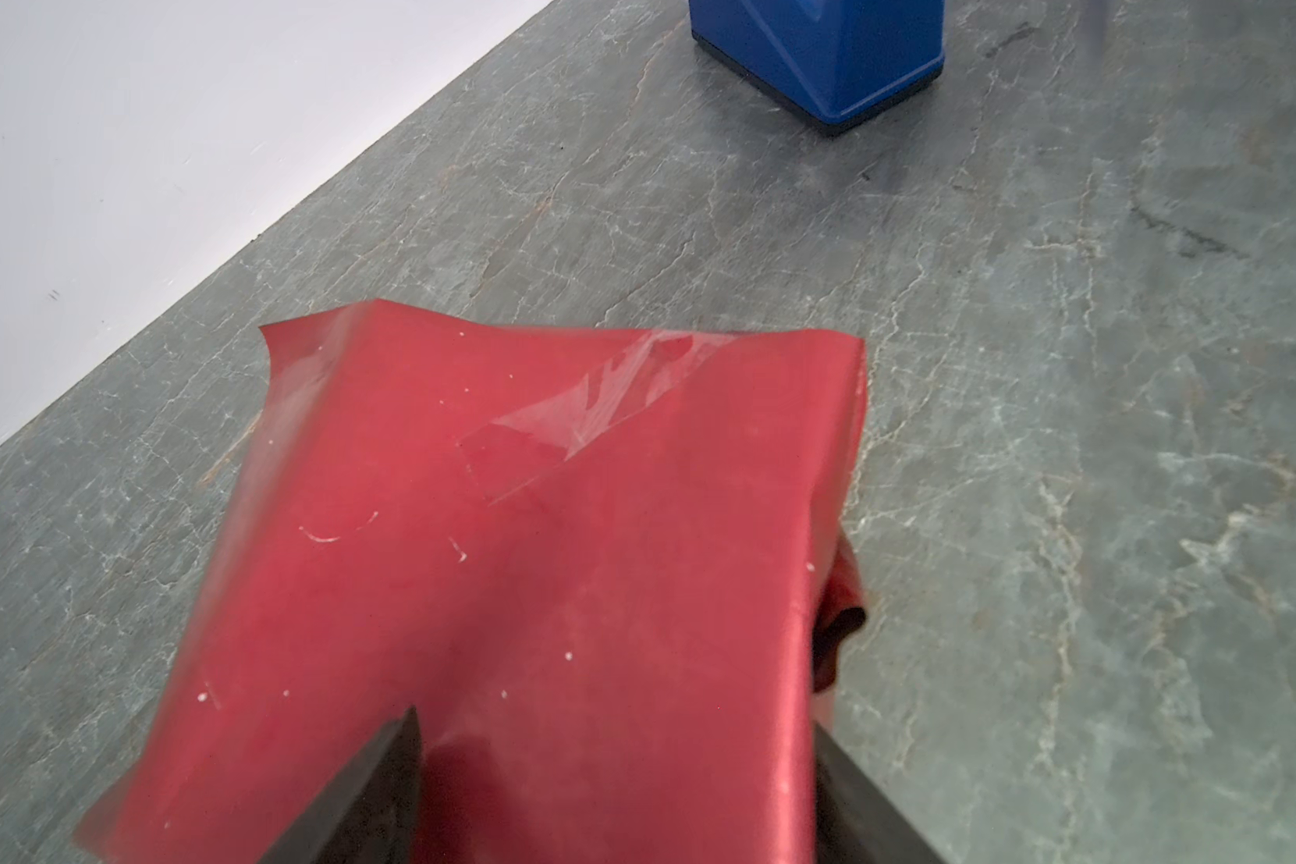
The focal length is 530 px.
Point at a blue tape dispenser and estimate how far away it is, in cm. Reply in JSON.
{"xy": [818, 47], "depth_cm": 24.0}
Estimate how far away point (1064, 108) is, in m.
0.224
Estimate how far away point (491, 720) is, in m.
0.096
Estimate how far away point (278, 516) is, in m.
0.134
